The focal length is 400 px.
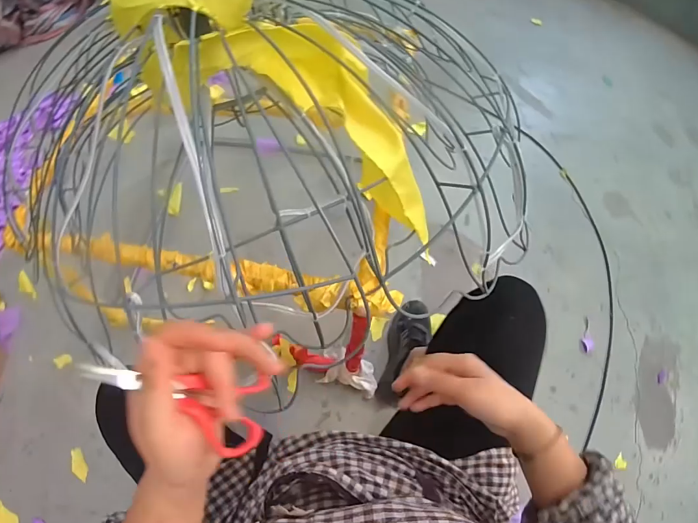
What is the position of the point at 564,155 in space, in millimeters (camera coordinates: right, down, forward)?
(836, -431, 1356)

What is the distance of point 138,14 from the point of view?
0.311 m

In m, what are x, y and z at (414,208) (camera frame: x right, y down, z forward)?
(0.083, -0.068, 0.500)

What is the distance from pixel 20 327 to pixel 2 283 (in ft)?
0.821

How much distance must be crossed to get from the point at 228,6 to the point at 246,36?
0.218 ft

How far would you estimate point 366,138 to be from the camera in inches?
17.72

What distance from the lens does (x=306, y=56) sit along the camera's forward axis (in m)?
0.434

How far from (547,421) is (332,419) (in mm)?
656

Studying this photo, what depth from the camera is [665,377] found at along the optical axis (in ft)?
3.255

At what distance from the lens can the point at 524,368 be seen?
1.739 ft

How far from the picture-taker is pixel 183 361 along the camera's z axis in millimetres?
232

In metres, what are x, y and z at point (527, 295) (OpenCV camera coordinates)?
(0.264, 0.041, 0.547)

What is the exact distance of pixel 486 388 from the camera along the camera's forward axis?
0.368 metres

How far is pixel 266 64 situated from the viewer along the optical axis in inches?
16.02

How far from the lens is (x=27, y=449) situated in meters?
0.787
